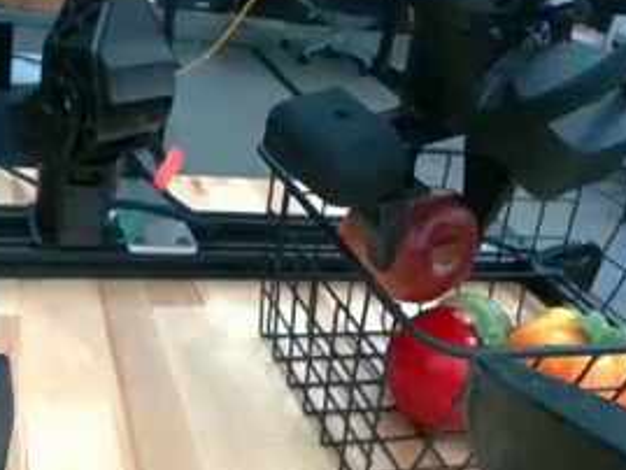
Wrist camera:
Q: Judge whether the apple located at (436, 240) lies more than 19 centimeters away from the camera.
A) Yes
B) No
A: A)
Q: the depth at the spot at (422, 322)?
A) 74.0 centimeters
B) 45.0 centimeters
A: B)
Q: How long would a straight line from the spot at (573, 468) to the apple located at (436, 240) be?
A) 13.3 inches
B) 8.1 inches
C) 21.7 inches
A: A)
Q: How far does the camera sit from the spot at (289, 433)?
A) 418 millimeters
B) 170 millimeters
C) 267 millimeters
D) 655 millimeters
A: A)
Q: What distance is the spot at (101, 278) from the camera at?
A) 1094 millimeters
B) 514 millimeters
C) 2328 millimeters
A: B)
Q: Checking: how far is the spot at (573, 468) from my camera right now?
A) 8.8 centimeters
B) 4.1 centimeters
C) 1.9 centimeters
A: A)
